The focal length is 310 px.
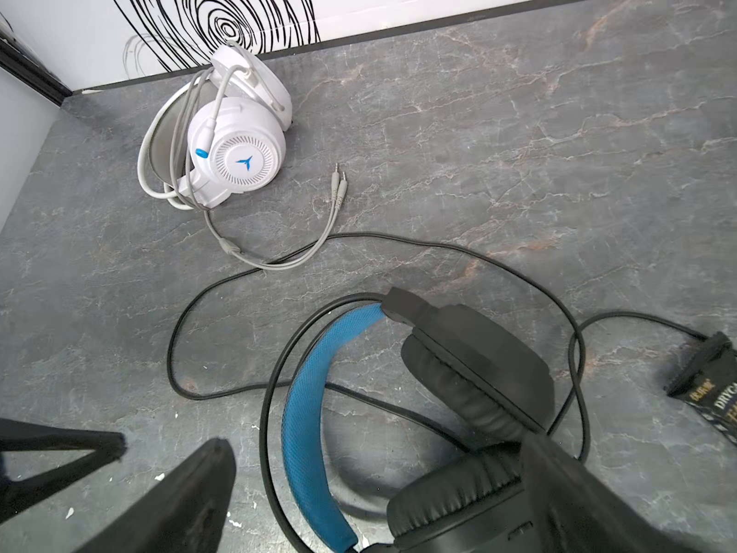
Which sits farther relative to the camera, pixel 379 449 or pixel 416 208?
pixel 416 208

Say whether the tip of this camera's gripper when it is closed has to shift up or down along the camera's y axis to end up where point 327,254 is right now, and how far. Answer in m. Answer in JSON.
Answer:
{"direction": "up", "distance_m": 0.072}

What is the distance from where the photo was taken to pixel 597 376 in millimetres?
231

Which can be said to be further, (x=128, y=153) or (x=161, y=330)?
(x=128, y=153)

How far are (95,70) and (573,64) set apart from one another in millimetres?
798

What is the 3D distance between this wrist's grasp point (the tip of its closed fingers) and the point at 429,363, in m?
0.096

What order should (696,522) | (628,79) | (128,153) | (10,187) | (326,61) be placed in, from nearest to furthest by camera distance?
(696,522) → (628,79) → (326,61) → (128,153) → (10,187)

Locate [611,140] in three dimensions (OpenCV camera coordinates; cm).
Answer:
(22.5, -11.7, 27.7)

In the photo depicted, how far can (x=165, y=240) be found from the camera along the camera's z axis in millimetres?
414

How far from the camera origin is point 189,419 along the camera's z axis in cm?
32.6

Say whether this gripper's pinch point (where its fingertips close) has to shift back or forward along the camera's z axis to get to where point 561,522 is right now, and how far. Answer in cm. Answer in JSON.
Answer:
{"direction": "back", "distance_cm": 1.9}

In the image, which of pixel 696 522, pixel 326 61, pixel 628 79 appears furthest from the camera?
pixel 326 61

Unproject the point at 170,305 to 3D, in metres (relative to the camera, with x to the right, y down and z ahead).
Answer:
(-0.237, 0.032, 0.379)

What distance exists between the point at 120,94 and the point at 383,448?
690mm

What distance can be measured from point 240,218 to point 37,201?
0.429 m

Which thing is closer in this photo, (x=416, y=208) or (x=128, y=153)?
(x=416, y=208)

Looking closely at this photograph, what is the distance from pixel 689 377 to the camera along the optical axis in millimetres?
209

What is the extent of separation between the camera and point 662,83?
10.94 inches

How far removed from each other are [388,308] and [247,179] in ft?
0.752

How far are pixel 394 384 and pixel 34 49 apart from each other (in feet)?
2.802

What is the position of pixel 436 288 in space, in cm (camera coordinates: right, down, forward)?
(6.4, 1.0, 28.8)

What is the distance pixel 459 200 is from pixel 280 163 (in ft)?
0.676

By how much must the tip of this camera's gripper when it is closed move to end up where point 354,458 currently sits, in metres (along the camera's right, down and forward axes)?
(-0.013, 0.097, 0.172)

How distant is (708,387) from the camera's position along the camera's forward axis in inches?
7.86

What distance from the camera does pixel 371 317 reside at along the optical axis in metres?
0.262

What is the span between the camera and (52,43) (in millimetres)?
562

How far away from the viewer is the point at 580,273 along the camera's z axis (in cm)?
25.4
